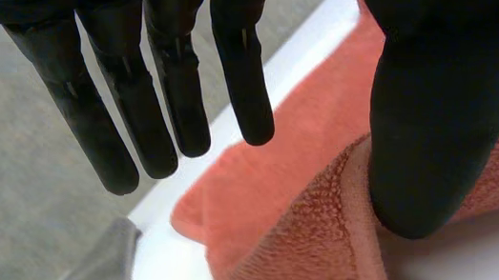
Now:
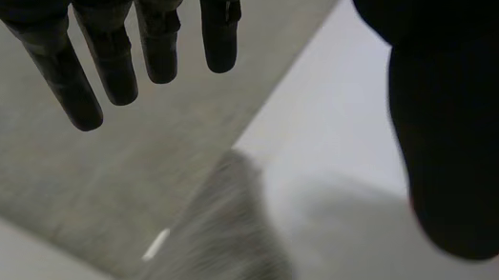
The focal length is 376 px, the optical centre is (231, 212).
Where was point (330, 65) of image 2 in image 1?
[198, 165]
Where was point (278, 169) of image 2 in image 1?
[148, 238]
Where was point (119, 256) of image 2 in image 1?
out of view
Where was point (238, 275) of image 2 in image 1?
out of view
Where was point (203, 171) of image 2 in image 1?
[109, 225]
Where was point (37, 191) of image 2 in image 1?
out of view
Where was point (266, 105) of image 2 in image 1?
[162, 179]
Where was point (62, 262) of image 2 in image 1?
out of view
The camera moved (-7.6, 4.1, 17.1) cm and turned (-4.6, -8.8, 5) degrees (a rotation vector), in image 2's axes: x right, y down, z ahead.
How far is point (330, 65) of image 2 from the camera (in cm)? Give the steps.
Match in image 1: (198, 165)
Lens distortion: small
Corrected for the turn = (198, 165) rotated by (4.6, 8.8, -5) degrees = (250, 135)
Shift in x = 250 − 330 = -80 px
Pixels from centre = 250 − 231 = 19 px
Depth = (focal length × move right − pixels from centre × move ahead) / shift = (376 × (-7.6) − 19 × 17.1) / (-80) = (-2857.6 − 324.9) / (-80) = -3182.5 / (-80) = 39.8 cm
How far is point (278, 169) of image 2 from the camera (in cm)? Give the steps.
Match in image 1: (148, 238)
Lens distortion: small
Corrected for the turn = (148, 238) rotated by (4.6, 8.8, -5) degrees = (208, 212)
Shift in x = 208 − 278 = -70 px
Pixels from centre = 208 − 231 = -23 px
Depth = (focal length × move right − pixels from centre × move ahead) / shift = (376 × (-7.6) − (-23) × 17.1) / (-70) = (-2857.6 − (-393.3)) / (-70) = -2464.3 / (-70) = 35.2 cm
